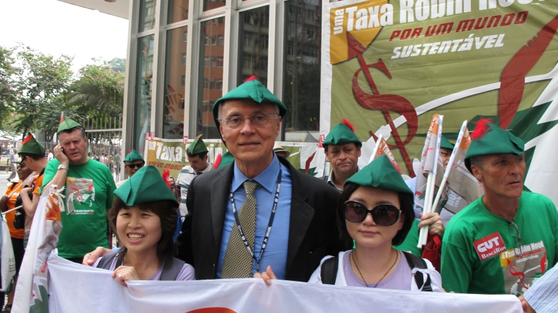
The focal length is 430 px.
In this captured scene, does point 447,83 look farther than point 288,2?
No

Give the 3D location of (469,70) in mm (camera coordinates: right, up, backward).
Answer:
(2112, 951, -4785)

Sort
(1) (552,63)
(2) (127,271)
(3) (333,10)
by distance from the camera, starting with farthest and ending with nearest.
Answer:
(3) (333,10)
(1) (552,63)
(2) (127,271)

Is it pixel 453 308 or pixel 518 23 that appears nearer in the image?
pixel 453 308

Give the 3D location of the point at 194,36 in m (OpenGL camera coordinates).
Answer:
(-1.82, 2.60, -9.30)

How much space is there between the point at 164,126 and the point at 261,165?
8.38 meters

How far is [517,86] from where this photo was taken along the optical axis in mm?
4430

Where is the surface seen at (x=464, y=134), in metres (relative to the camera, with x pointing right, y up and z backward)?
(1.26, 0.15, -2.92)

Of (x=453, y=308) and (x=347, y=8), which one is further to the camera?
(x=347, y=8)

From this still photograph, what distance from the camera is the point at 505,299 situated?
1.75 m

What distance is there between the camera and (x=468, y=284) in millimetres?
2262

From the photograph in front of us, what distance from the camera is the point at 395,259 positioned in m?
2.00

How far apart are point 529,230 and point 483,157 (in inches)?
17.5

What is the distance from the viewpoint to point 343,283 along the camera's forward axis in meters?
1.96

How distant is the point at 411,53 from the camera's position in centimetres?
521

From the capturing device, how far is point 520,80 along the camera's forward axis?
4410mm

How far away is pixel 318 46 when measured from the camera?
7.04 metres

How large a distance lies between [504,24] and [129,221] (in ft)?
13.9

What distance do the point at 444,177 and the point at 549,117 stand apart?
225 centimetres

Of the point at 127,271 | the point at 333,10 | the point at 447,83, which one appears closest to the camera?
the point at 127,271

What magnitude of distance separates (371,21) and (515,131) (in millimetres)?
2232

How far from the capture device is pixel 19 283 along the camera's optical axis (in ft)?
7.62

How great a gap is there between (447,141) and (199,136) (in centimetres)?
358
